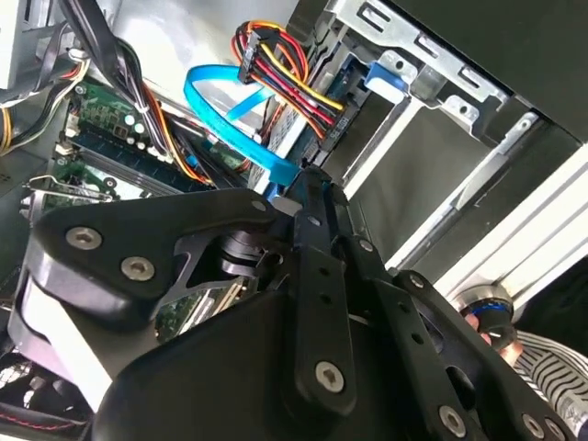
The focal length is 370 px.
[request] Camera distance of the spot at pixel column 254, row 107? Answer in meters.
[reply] Roughly 0.308 m.
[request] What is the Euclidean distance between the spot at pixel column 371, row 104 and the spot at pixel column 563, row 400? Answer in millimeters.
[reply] 776 mm or so.
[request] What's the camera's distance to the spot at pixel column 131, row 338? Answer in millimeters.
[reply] Roughly 69 mm.
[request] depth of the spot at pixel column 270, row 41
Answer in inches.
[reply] Its depth is about 6.1 in.
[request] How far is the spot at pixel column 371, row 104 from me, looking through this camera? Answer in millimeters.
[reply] 162 mm or so.
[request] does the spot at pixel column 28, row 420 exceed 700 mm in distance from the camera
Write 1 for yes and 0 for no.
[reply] 0
